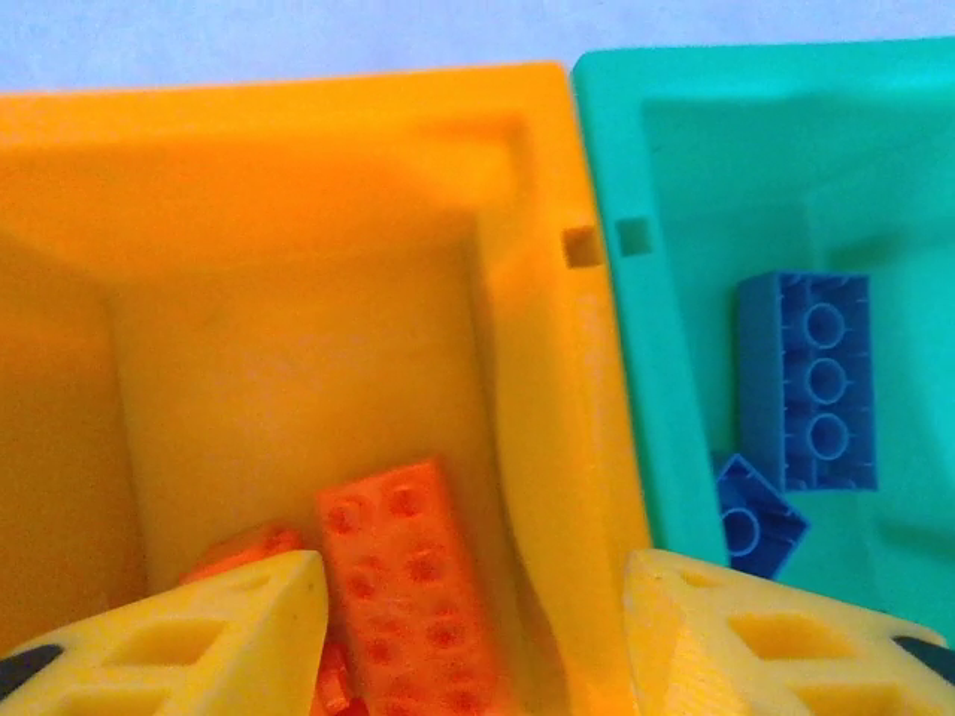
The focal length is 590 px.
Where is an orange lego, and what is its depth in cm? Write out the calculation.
Pixel: (406, 575)
Endpoints: (342, 620), (475, 581)
Apparent size = √((475 - 342)² + (620 - 581)²) = 139 px
Real size ≈ 3.5 cm
Distance = focal length × real size / apparent size = 590 × 3.5 / 139 = 14.9 cm
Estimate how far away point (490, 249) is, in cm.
14.3
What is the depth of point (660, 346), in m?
0.103
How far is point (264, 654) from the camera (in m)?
0.067
